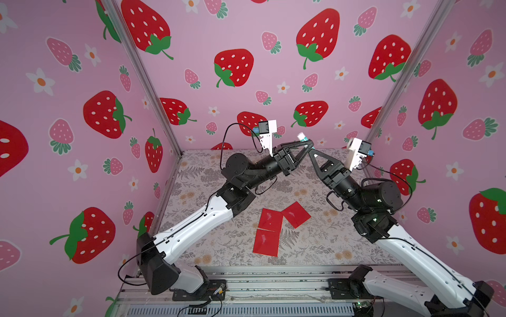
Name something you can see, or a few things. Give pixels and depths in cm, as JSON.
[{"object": "aluminium base rails", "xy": [256, 291], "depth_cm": 76.4}]
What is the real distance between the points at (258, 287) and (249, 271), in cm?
7.5
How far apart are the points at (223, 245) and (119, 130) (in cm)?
63.9
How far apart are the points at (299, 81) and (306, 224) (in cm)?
69.5
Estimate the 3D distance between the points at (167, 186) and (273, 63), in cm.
87.7
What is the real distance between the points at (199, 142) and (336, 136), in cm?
86.2
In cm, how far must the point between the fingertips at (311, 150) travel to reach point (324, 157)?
4.0
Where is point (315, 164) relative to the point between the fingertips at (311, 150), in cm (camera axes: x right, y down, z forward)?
0.8, 3.8, -1.2
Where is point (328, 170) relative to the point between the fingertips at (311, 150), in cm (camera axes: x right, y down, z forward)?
3.9, 5.2, -1.6
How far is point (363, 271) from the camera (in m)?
0.68
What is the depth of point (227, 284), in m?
0.79
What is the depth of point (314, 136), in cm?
119.0
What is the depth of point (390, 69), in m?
0.89
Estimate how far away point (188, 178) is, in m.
1.11
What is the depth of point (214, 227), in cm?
48.6
